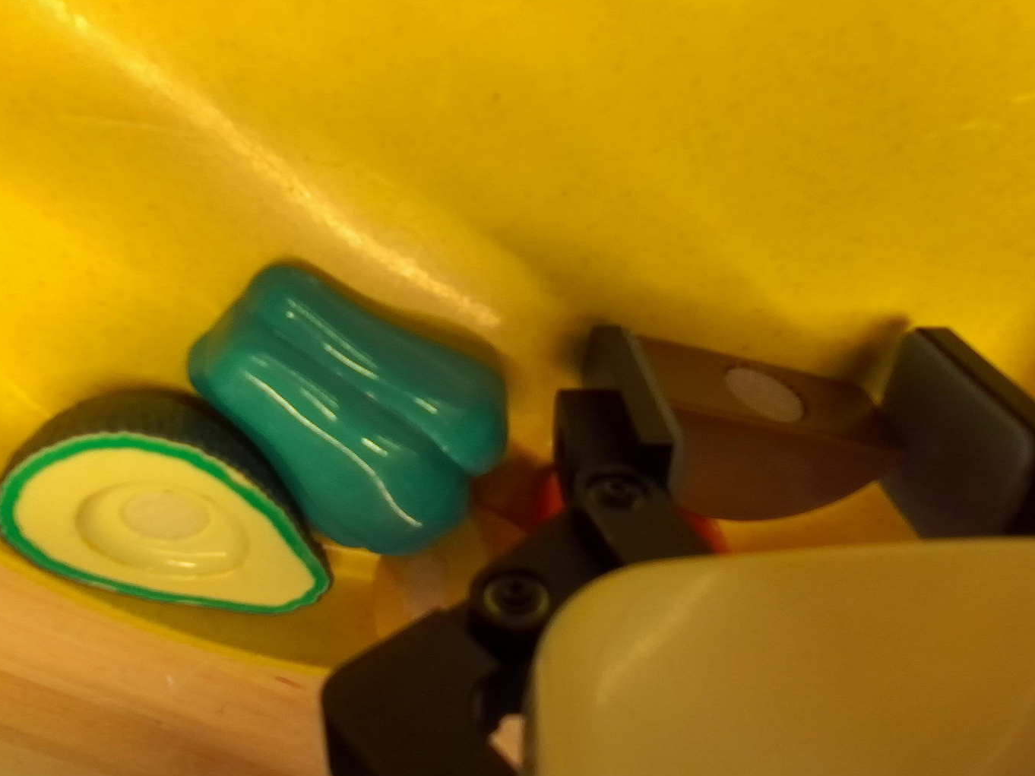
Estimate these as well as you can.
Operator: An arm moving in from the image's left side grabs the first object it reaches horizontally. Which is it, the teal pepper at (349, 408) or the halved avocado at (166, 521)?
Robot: The halved avocado
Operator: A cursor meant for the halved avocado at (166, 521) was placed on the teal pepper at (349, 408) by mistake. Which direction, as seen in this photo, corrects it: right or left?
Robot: Left
